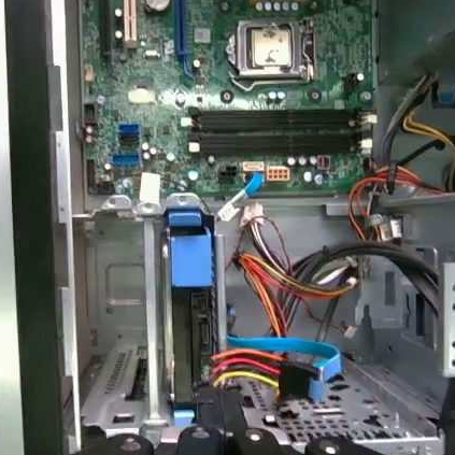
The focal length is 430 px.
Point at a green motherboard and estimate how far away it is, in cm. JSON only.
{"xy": [218, 82], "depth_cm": 36.1}
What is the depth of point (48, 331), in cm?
20.6
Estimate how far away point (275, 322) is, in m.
0.313
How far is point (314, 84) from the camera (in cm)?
36.3
